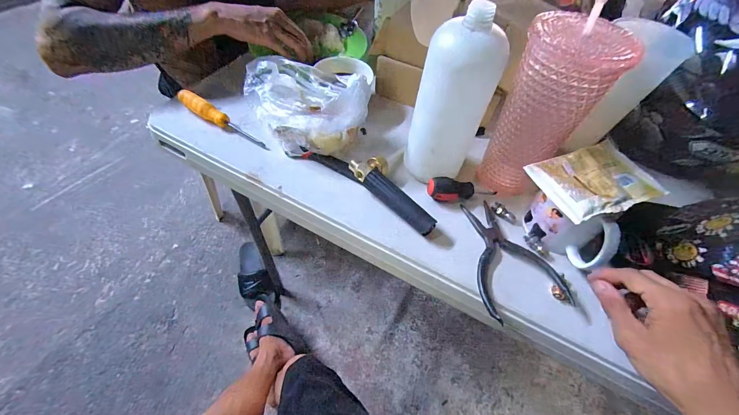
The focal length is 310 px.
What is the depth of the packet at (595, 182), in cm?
34.1
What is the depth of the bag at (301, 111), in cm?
46.0
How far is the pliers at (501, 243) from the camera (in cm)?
38.1
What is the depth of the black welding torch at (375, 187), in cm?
42.7
